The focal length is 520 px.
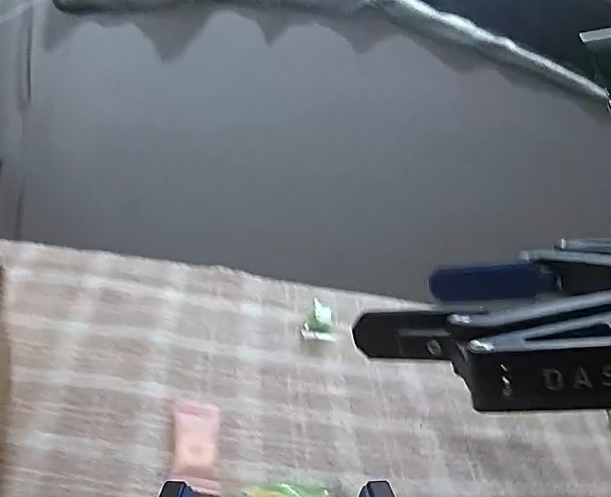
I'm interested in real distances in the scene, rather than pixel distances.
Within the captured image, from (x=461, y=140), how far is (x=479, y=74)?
0.108 m

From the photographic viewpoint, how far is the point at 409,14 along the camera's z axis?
655mm

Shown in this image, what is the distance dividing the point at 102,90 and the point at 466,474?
0.644 meters

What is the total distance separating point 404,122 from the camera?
2.425 feet

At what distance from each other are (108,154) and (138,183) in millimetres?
63

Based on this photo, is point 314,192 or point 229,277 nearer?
point 229,277

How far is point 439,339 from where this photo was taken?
16.2cm

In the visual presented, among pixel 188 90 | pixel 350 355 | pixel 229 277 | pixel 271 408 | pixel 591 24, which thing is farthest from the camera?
pixel 591 24

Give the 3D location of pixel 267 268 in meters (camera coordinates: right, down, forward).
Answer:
(-0.060, 0.032, 0.838)

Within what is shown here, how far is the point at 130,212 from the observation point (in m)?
0.758

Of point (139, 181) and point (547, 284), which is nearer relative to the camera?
point (547, 284)

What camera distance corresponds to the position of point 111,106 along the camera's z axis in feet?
2.211

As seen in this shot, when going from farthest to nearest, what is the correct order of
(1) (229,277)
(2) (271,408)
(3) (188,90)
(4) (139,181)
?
(4) (139,181) → (3) (188,90) → (1) (229,277) → (2) (271,408)

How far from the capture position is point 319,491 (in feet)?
0.710

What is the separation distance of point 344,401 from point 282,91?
1.716ft

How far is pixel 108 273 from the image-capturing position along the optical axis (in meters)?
0.305

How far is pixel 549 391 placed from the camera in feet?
0.384

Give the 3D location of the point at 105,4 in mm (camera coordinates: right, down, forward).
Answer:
(-246, -330, 597)

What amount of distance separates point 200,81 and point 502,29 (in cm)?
109.8

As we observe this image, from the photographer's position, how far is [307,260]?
2.750 ft

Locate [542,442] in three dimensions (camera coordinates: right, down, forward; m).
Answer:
(0.149, 0.113, 0.285)

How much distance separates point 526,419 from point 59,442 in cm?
27.0

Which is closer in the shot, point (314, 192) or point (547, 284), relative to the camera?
point (547, 284)
